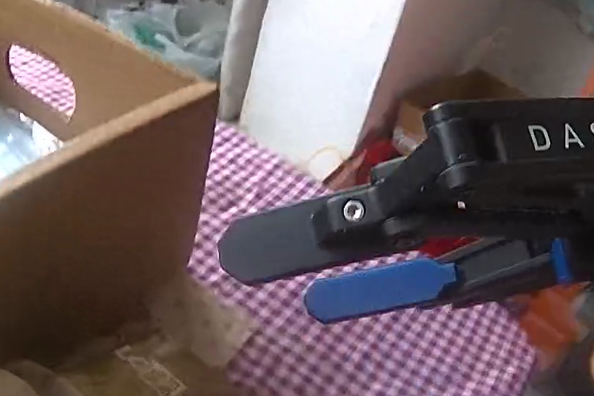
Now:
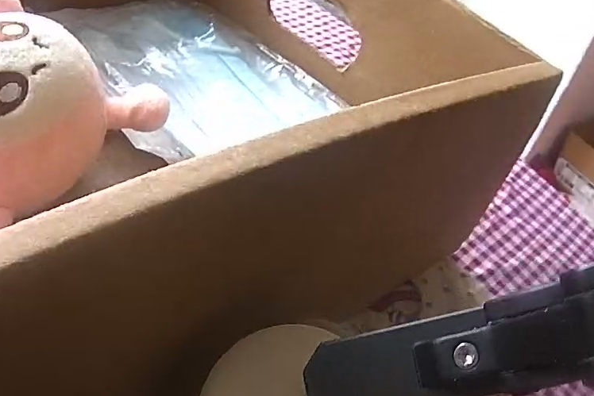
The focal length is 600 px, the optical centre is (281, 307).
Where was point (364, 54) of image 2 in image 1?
[78, 101]
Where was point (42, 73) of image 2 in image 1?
out of view
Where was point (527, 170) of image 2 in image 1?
[281, 165]
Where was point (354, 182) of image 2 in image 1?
out of view
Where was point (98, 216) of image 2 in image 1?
out of view
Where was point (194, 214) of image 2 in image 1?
out of view
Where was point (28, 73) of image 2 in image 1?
out of view
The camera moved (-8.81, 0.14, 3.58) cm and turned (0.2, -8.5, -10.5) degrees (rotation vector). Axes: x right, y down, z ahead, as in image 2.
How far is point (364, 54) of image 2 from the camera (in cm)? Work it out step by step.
In image 1: (78, 101)
Lens distortion: too large to triangulate
Depth by eye ≈ 29.2 cm
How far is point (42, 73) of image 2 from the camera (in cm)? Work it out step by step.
In image 1: out of view, so can't triangulate
Depth by eye ≈ 20.6 cm
